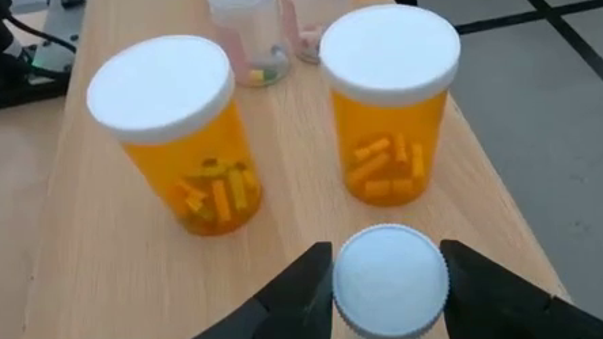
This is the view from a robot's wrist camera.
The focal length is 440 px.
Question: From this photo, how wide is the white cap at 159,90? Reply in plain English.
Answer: 4.2 centimetres wide.

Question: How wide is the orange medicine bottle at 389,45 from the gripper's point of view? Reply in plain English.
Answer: Something like 3.8 centimetres.

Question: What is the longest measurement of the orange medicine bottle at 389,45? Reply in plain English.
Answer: It comes to about 7.4 centimetres.

